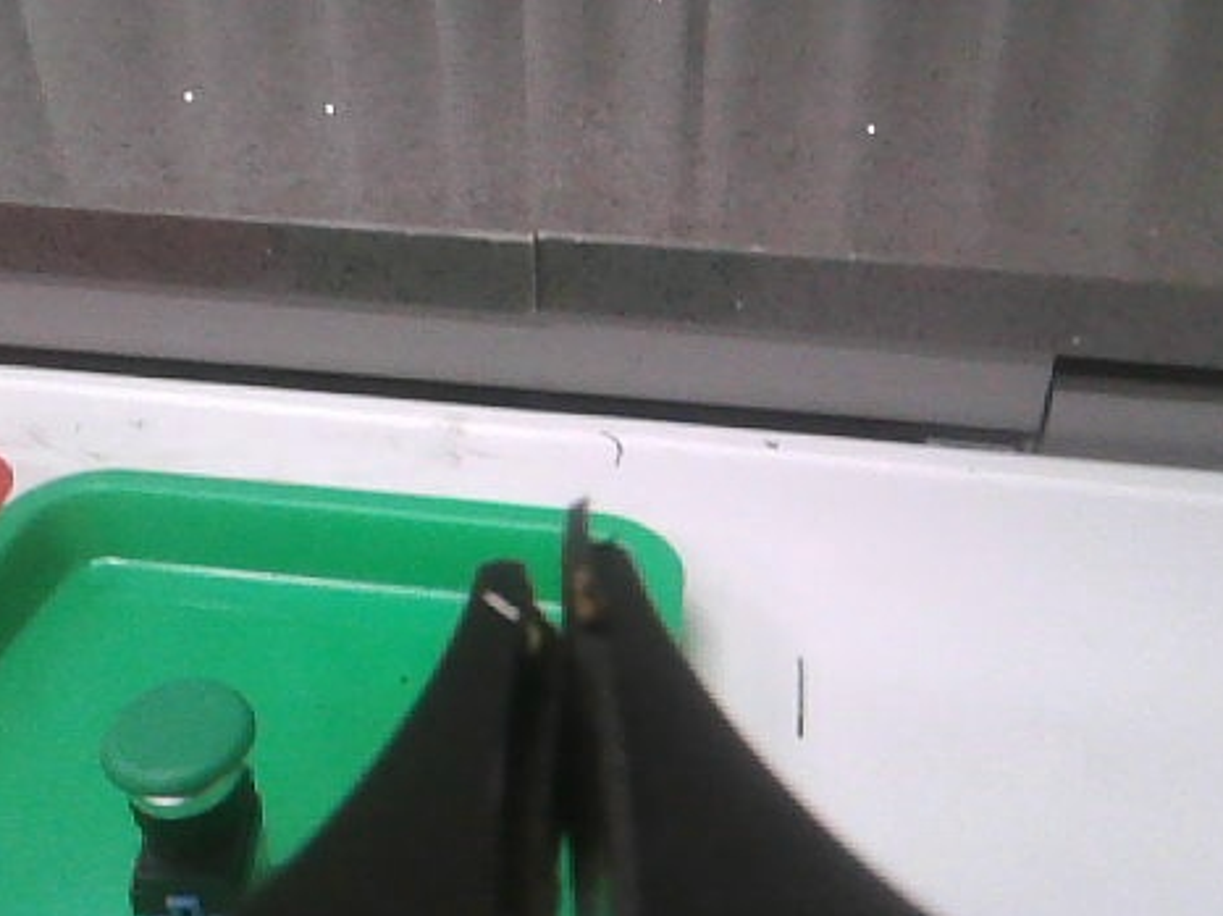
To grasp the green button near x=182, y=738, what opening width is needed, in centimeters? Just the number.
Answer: 3.7
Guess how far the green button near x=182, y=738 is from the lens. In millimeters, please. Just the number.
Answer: 329
